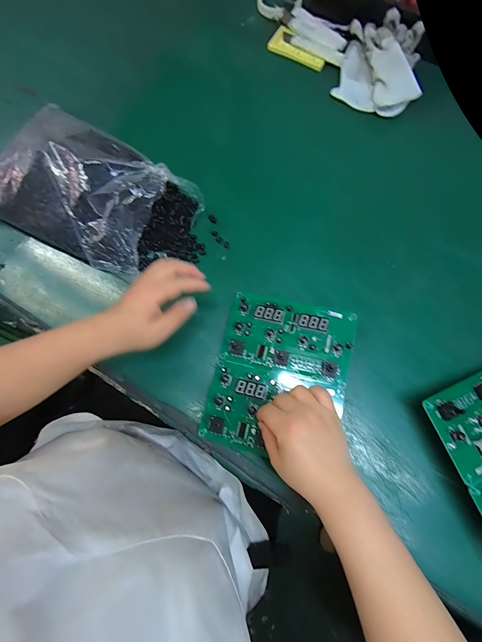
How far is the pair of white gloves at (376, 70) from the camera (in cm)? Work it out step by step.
Opposite edges: (391, 9), (391, 117)
Real size ≈ 18.6 cm
Size in the image = 117 - 9 = 108 px
Focal length ≈ 290 px
Distance from the camera = focal length · real size / size in the image = 290 · 18.6 / 108 = 49.9 cm
